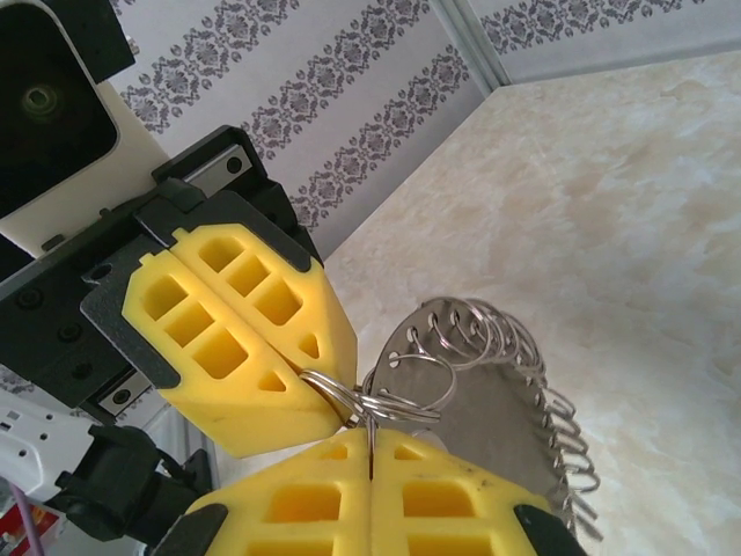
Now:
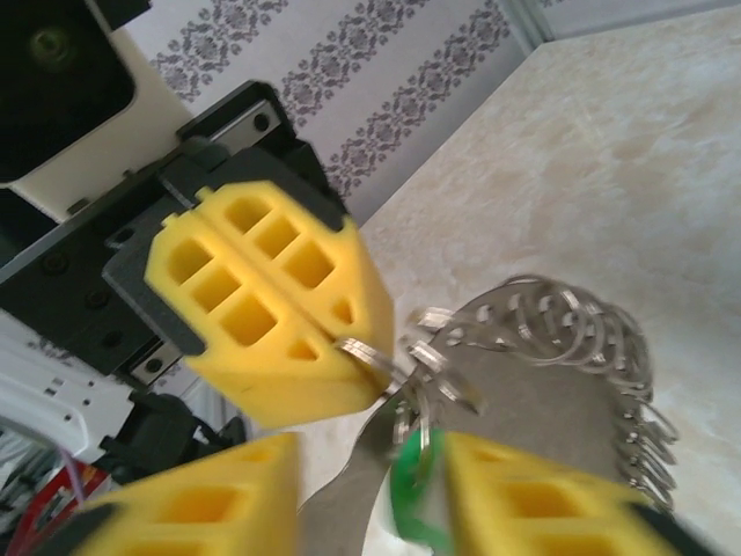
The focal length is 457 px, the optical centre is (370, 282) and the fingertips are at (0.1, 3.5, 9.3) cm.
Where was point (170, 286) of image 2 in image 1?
[146, 322]
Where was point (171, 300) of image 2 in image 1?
[147, 335]
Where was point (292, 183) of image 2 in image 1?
[263, 227]
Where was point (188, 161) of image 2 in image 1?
[164, 202]
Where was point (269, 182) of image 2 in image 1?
[241, 225]
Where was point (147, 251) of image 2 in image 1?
[124, 288]
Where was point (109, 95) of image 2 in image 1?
[88, 137]
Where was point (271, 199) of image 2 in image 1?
[243, 241]
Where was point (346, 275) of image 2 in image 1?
[313, 312]
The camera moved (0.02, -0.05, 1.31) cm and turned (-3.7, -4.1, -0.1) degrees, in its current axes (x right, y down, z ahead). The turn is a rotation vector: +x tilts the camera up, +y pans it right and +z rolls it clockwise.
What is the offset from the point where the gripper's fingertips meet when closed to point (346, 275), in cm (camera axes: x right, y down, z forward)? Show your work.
In image 1: (313, 312)
Lens distortion: small
With the camera's turn undone = (313, 312) rotated by (3.7, 4.1, 0.1) degrees = (346, 282)
Disparity in y = 282 − 275 = 7 px, too small to triangulate
Depth ≈ 10.5 cm
Right of the camera = (x − centre x) × depth ÷ focal length = (346 − 370) × 10.5 ÷ 457 = -0.6 cm
Down from the camera = (y − centre y) × depth ÷ focal length = (275 − 282) × 10.5 ÷ 457 = -0.2 cm
Offset = (right, down, depth) − fingertips = (-0.6, -0.2, 10.5) − (0.1, 3.5, 9.3) = (-0.7, -3.7, 1.2) cm
Would closing now pinch that exact spot? no
